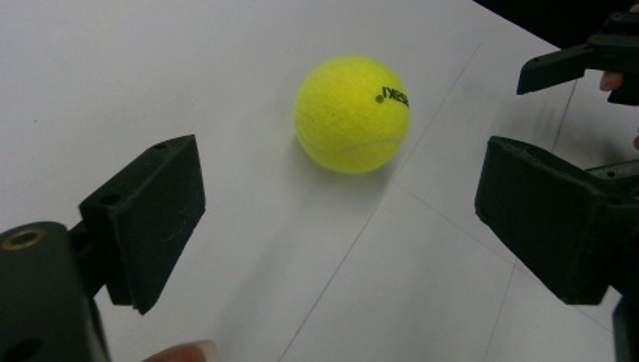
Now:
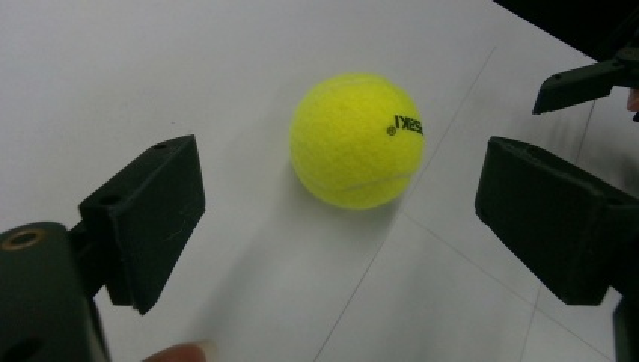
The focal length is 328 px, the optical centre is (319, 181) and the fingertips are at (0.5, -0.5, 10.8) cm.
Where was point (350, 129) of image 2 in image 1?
[345, 97]
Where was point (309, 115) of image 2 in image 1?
[311, 89]
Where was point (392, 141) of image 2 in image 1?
[380, 107]
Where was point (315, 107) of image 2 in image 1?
[316, 83]
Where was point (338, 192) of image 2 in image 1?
[336, 154]
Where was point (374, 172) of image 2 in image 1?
[366, 135]
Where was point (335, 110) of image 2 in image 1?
[332, 83]
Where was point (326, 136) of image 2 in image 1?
[325, 104]
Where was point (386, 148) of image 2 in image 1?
[375, 113]
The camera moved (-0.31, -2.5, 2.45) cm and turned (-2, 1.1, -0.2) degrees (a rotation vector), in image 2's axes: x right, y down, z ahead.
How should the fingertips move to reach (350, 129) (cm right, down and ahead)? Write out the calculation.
Same point in image 1: (345, 97)
Lens distortion: small
With the camera's turn undone = (345, 97) rotated by (2, -1.1, 0.2) degrees = (339, 85)
Disparity in y = 85 − 129 = -44 px
Pixels from centre = 85 − 181 = -96 px
Depth = (focal length × move down − pixels from centre × move ahead) ÷ disparity = (328 × (-2.5) − (-96) × 2.45) ÷ (-44) = (-820 − (-235.2)) ÷ (-44) = -584.8 ÷ (-44) = 13.3 cm
Right of the camera = (x − centre x) × depth ÷ focal length = (350 − 319) × 13.3 ÷ 328 = 1.3 cm
Down from the camera = (y − centre y) × depth ÷ focal length = (129 − 181) × 13.3 ÷ 328 = -2.1 cm
Offset = (right, down, depth) − fingertips = (1.3, -2.1, 13.3) − (0.5, -0.5, 10.8) = (0.8, -1.6, 2.5) cm
Would closing now pinch that exact spot? no
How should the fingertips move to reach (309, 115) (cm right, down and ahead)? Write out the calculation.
Same point in image 1: (311, 89)
Lens distortion: small
With the camera's turn undone = (311, 89) rotated by (2, -1.1, 0.2) degrees = (305, 76)
Disparity in y = 76 − 115 = -39 px
Pixels from centre = 76 − 181 = -105 px
Depth = (focal length × move down − pixels from centre × move ahead) ÷ disparity = (328 × (-2.5) − (-105) × 2.45) ÷ (-39) = (-820 − (-257.25)) ÷ (-39) = -562.75 ÷ (-39) = 14.4 cm
Right of the camera = (x − centre x) × depth ÷ focal length = (309 − 319) × 14.4 ÷ 328 = -0.4 cm
Down from the camera = (y − centre y) × depth ÷ focal length = (115 − 181) × 14.4 ÷ 328 = -2.9 cm
Offset = (right, down, depth) − fingertips = (-0.4, -2.9, 14.4) − (0.5, -0.5, 10.8) = (-0.9, -2.4, 3.6) cm
Would closing now pinch that exact spot? no
